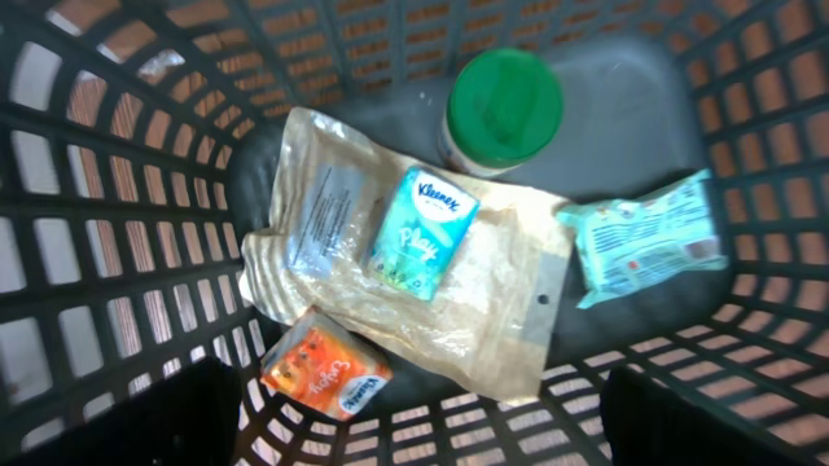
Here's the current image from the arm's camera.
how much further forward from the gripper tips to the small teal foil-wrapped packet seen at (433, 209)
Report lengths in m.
0.171m or so.
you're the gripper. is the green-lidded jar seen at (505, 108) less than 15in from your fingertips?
Yes
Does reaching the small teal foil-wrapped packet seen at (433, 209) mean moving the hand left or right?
Confirmed: right.
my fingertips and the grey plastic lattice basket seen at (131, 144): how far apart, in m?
0.197m from the fingertips.
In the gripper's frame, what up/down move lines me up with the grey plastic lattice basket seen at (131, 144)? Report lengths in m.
The gripper's vertical error to the grey plastic lattice basket seen at (131, 144), expressed in its own frame, is 0.021m up.
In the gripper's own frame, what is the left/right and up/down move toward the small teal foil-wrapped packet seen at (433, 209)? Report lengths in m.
It's 0.011m right and 0.029m down in the gripper's frame.
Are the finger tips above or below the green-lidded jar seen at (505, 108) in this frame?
In the frame, the finger tips are below the green-lidded jar seen at (505, 108).
